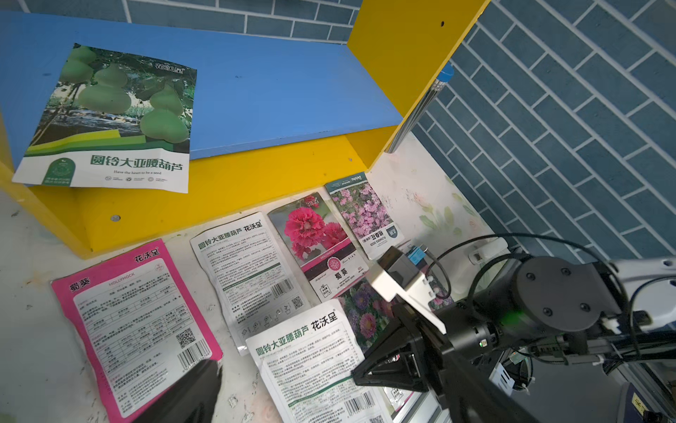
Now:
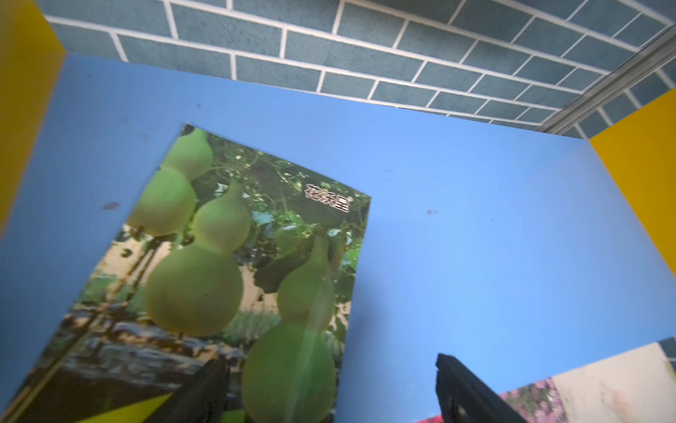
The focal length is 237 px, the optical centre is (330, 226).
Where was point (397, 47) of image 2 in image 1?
[219, 6]
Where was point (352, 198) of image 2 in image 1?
[184, 69]
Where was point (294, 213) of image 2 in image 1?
[150, 73]
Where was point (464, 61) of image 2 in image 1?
[276, 12]
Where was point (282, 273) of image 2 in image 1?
[150, 94]
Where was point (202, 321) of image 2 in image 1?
[113, 108]
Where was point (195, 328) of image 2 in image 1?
[110, 110]
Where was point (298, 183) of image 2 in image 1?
[150, 63]
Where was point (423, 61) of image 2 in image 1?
[244, 15]
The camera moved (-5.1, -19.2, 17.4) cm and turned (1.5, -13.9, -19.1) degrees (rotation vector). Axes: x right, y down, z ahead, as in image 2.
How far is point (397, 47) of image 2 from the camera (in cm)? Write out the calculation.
In image 1: (219, 6)
Lens distortion: small, but non-square pixels can throw off triangulation
Depth by eye ≈ 33.5 cm
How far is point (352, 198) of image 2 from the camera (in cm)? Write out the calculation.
In image 1: (184, 69)
Lens distortion: small, but non-square pixels can throw off triangulation
Depth by eye ≈ 14.8 cm
